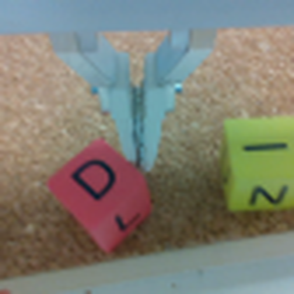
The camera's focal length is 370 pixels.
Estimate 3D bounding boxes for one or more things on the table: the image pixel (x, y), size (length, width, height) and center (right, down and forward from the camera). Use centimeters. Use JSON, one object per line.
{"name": "red letter block", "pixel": [99, 187], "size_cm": [3.7, 3.5, 3.8], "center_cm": [-2.2, 2.6, 18.7]}

